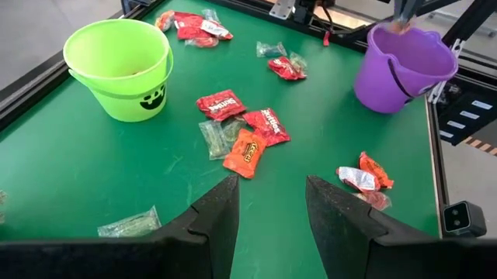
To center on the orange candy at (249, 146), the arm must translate left.
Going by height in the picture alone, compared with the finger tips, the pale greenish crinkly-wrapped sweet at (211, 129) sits higher.
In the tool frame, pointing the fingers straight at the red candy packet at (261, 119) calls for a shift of 0.3 inches to the right and 2.6 inches down.
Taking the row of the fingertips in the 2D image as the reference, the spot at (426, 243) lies below it.
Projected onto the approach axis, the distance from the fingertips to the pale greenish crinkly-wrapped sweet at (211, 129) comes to 12.9 inches.
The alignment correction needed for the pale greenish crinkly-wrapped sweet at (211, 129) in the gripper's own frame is 3.1 inches to the left and 2.9 inches down.
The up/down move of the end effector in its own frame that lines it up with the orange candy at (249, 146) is 3.9 inches down.
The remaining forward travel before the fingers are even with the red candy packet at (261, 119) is 14.2 inches.
